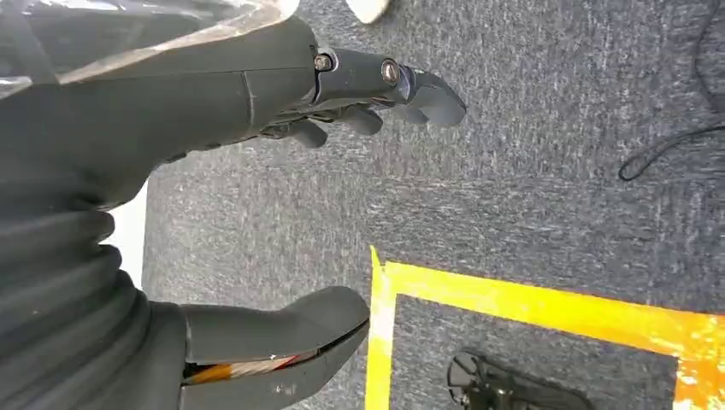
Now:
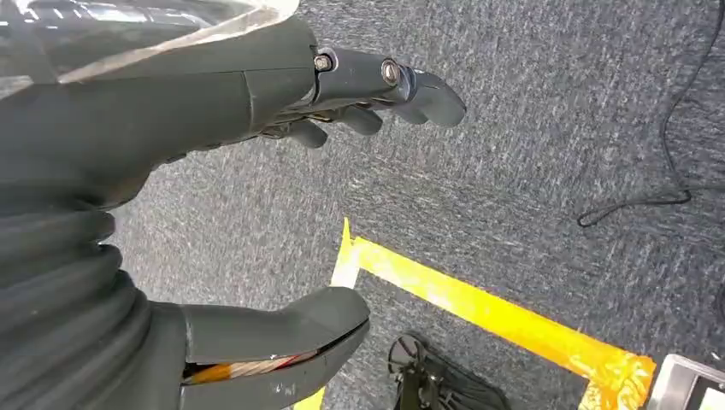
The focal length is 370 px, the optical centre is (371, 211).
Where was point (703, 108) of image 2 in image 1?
[709, 42]
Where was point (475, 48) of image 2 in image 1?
[462, 49]
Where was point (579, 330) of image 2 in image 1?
[648, 303]
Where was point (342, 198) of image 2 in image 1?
[364, 227]
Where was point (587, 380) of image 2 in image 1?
[676, 358]
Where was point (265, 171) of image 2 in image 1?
[283, 220]
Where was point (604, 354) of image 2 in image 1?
[686, 324]
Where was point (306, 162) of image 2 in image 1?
[321, 201]
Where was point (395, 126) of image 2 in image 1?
[401, 143]
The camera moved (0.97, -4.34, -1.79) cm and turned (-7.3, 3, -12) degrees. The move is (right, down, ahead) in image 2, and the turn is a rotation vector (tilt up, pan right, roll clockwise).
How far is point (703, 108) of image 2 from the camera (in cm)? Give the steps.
In image 1: (709, 42)
Lens distortion: small
Corrected for the turn = (709, 42) rotated by (7.3, -3, 12) degrees = (724, 67)
Parallax in y = 67 - 108 = -41 px
Pixels from centre = 67 - 211 = -144 px
Depth = (focal length * move down - pixels from centre * move ahead) / parallax = (370 * (-4.34) - (-144) * (-1.79)) / (-41) = (-1605.8 - 257.76) / (-41) = -1863.56 / (-41) = 45.5 cm
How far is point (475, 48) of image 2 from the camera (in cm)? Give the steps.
In image 1: (462, 49)
Lens distortion: small
Corrected for the turn = (462, 49) rotated by (7.3, -3, 12) degrees = (485, 15)
Parallax in y = 15 - 48 = -33 px
Pixels from centre = 15 - 211 = -196 px
Depth = (focal length * move down - pixels from centre * move ahead) / parallax = (370 * (-4.34) - (-196) * (-1.79)) / (-33) = (-1605.8 - 350.84) / (-33) = -1956.64 / (-33) = 59.3 cm
